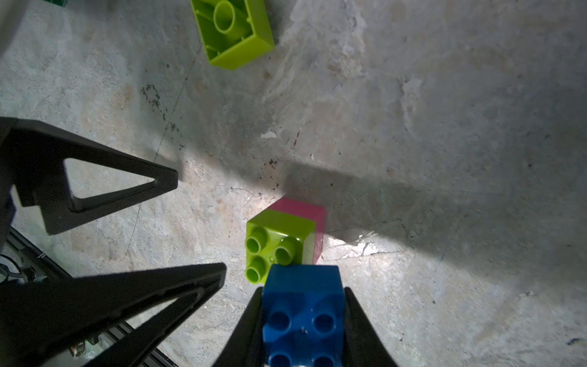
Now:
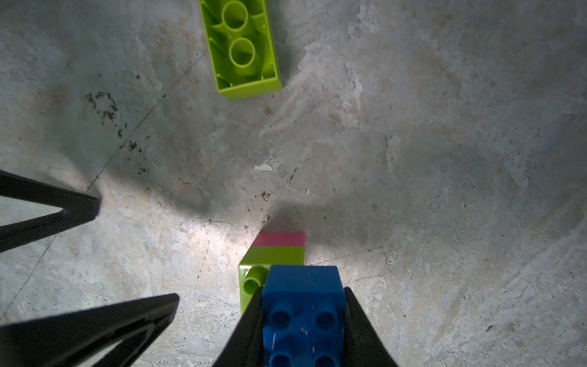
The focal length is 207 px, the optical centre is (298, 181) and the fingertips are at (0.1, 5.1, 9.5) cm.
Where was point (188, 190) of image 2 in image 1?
[213, 161]
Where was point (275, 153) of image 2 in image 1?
[278, 119]
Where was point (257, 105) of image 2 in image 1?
[256, 70]
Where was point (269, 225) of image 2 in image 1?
[279, 192]
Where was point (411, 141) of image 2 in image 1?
[437, 82]
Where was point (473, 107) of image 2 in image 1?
[548, 8]
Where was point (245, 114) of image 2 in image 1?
[247, 82]
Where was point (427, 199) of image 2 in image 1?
[464, 158]
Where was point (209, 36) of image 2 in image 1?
[196, 9]
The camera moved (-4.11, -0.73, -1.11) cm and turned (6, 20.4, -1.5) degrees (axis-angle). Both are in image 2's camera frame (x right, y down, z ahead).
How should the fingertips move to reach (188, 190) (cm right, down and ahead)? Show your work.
In image 1: (213, 161)
Lens distortion: small
Corrected for the turn = (213, 161) rotated by (-6, -20.4, 1.5) degrees = (108, 177)
Disparity in x = 108 - 188 = -80 px
Pixels from centre = 108 - 298 = -190 px
Depth = (focal length · move right - pixels from centre · move ahead) / disparity = (207 · (-4.11) - (-190) · (-1.11)) / (-80) = (-850.77 - 210.9) / (-80) = -1061.67 / (-80) = 13.3 cm
Right of the camera = (x - centre x) · depth / focal length = (188 - 298) · 13.3 / 207 = -7.1 cm
Down from the camera = (y - centre y) · depth / focal length = (190 - 181) · 13.3 / 207 = 0.6 cm
From the fingertips = (right, down, depth) - fingertips = (-7.1, 0.6, 13.3) - (0.1, 5.1, 9.5) = (-7.2, -4.5, 3.8) cm
If I closed now, would that point be between the fingertips? no
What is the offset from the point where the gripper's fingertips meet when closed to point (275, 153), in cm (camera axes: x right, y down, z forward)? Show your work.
In image 1: (278, 119)
Lens distortion: small
Corrected for the turn = (278, 119) rotated by (-6, -20.4, 1.5) degrees = (201, 136)
Disparity in x = 201 - 275 = -74 px
Pixels from centre = 201 - 298 = -97 px
Depth = (focal length · move right - pixels from centre · move ahead) / disparity = (207 · (-4.11) - (-97) · (-1.11)) / (-74) = (-850.77 - 107.67) / (-74) = -958.44 / (-74) = 13.0 cm
Right of the camera ≈ -1.4 cm
Down from the camera ≈ -1.6 cm
From the fingertips = (right, down, depth) - fingertips = (-1.4, -1.6, 13.0) - (0.1, 5.1, 9.5) = (-1.5, -6.7, 3.5) cm
If I closed now, would that point be between the fingertips? no
